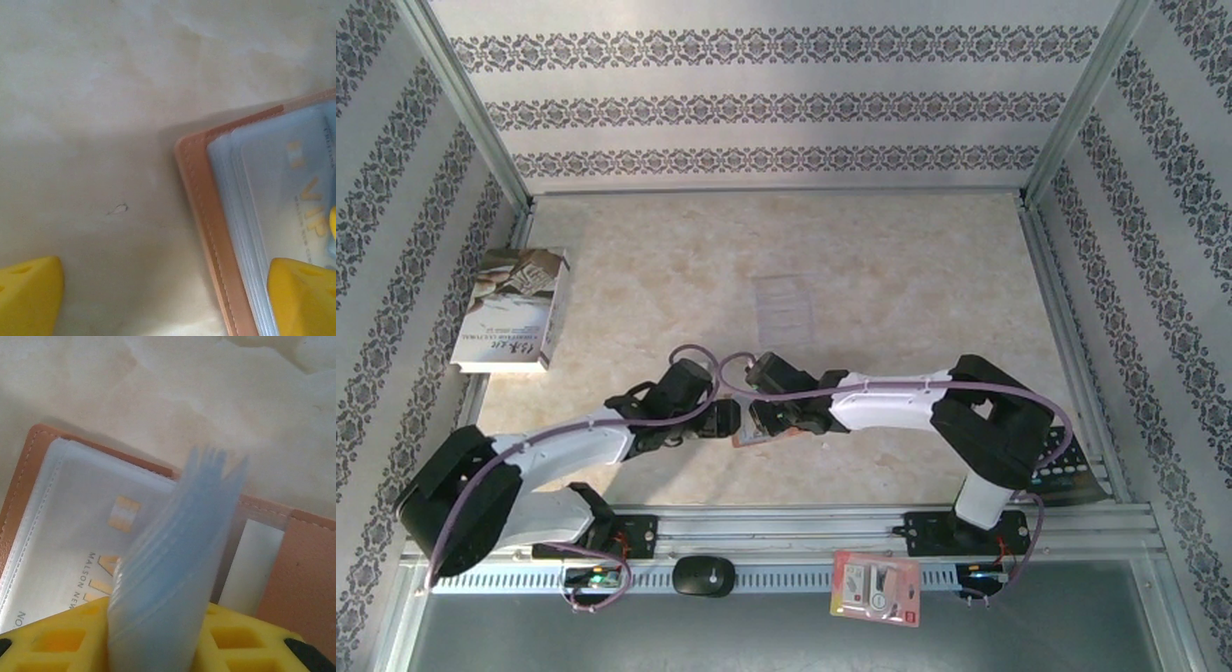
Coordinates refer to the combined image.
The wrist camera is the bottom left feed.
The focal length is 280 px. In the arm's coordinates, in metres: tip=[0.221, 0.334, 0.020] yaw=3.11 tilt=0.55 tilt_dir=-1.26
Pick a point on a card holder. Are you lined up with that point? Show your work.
Card holder: at (322, 574)
Going straight down, the gripper lands at: (149, 611)
Error right in the picture ≈ 0.057 m
Error up in the picture ≈ 0.013 m
Picture right, in the arm's axes = (cos(yaw), sin(yaw)) = (cos(3.11), sin(3.11)) = (-1.000, 0.032)
Picture up, in the arm's axes = (-sin(yaw), cos(yaw)) = (-0.032, -1.000)
Move = error right × picture right + error up × picture up = 0.057 × (-1.000, 0.032) + 0.013 × (-0.032, -1.000) = (-0.057, -0.011) m
New position = tip + move = (0.221, 0.334) + (-0.057, -0.011) = (0.164, 0.323) m
Length of the move = √((-0.057)² + (-0.011)²) = 0.058 m
Lined up (within 0.02 m)? 0.058 ≥ 0.02, so no
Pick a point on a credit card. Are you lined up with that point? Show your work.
Credit card: at (84, 539)
Going straight down, the gripper lands at: (149, 611)
Error right in the picture ≈ -0.023 m
Error up in the picture ≈ 0.024 m
Picture right, in the arm's axes = (cos(yaw), sin(yaw)) = (cos(3.11), sin(3.11)) = (-1.000, 0.032)
Picture up, in the arm's axes = (-sin(yaw), cos(yaw)) = (-0.032, -1.000)
Move = error right × picture right + error up × picture up = -0.023 × (-1.000, 0.032) + 0.024 × (-0.032, -1.000) = (0.022, -0.025) m
New position = tip + move = (0.221, 0.334) + (0.022, -0.025) = (0.243, 0.309) m
Length of the move = √(0.022² + (-0.025)²) = 0.033 m
Lined up (within 0.02 m)? 0.033 ≥ 0.02, so no
